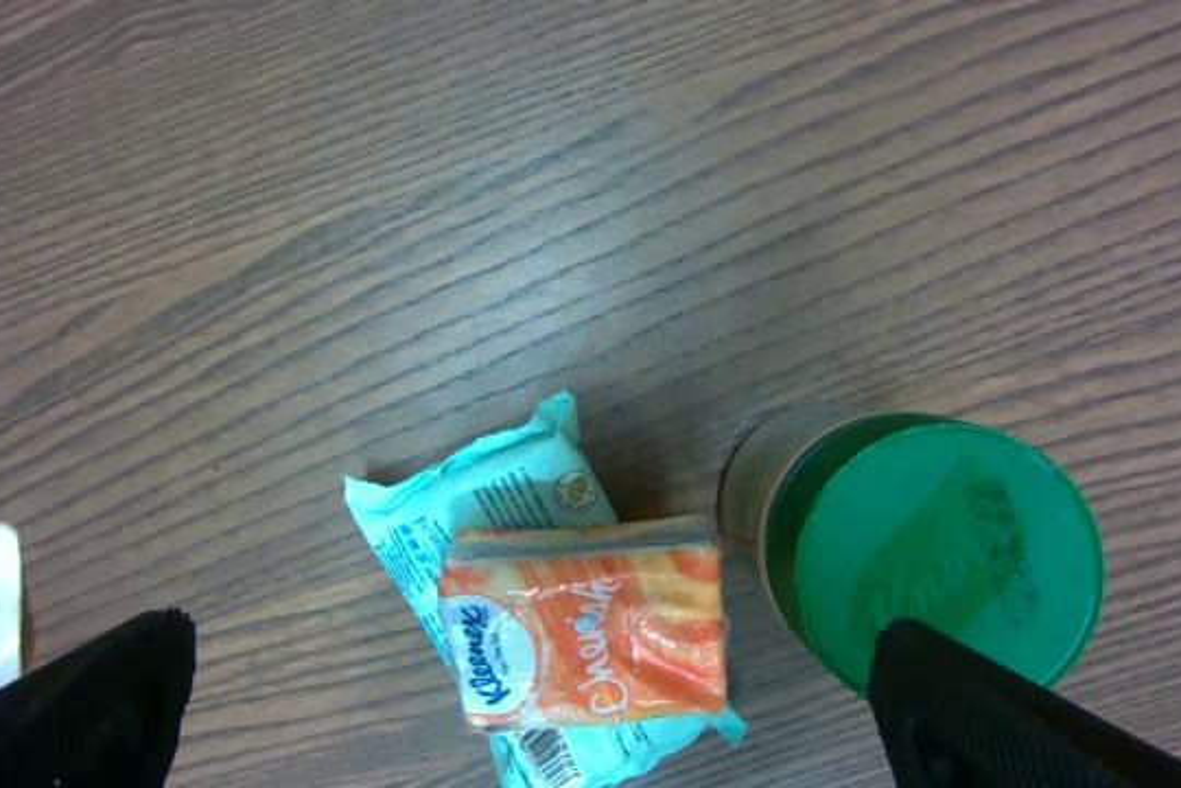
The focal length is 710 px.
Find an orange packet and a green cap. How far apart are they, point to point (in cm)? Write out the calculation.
Orange packet: pixel (578, 609), depth ~ 18.7 cm
Green cap: pixel (948, 535), depth ~ 15.2 cm
Offset across the image ~ 8.2 cm
Depth offset = 18.7 - 15.2 = 3.5 cm
Straight-line distance = sqrt(offset across the image**2 + depth offset**2) = sqrt(8.2**2 + 3.5**2) = 8.9 cm
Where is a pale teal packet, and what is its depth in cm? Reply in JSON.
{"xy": [515, 482], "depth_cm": 20.8}
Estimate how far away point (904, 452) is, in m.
0.152
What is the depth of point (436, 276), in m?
0.240
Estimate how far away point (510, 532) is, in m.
0.208
